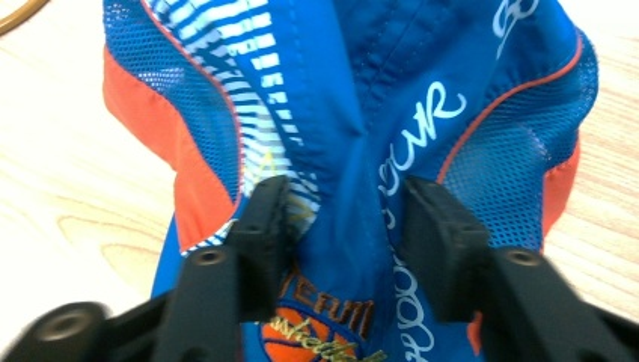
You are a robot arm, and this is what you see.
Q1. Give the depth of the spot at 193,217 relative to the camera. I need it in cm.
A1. 12.8

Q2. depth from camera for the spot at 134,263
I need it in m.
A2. 0.158

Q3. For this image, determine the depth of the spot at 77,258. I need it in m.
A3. 0.160

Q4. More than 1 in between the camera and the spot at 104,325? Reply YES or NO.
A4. YES

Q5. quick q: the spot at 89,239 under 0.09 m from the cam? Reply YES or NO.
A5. NO

